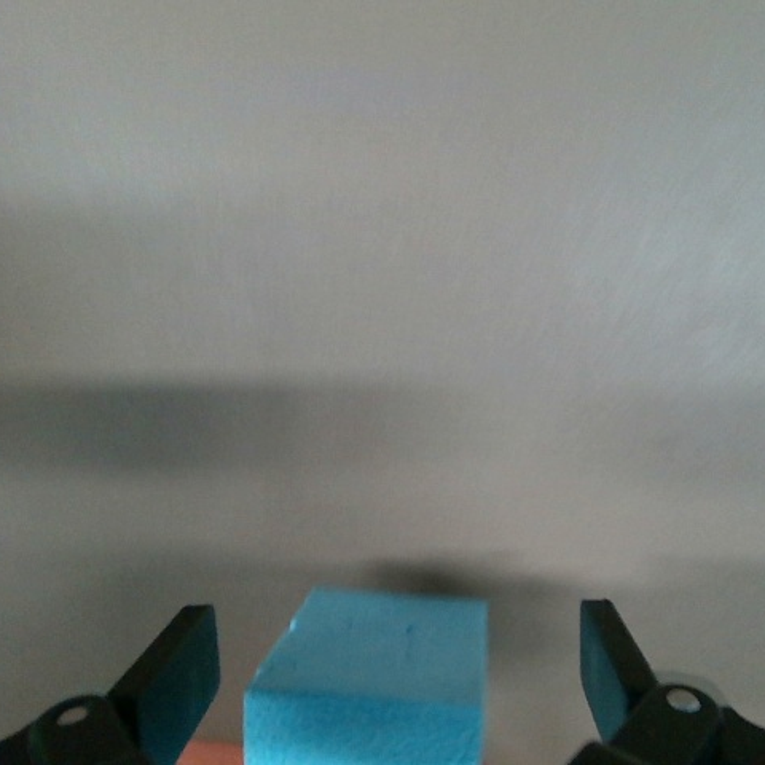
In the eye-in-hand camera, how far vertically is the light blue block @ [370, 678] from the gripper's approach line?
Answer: Down by 1.1cm
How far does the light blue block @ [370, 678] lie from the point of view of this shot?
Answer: 15.1cm
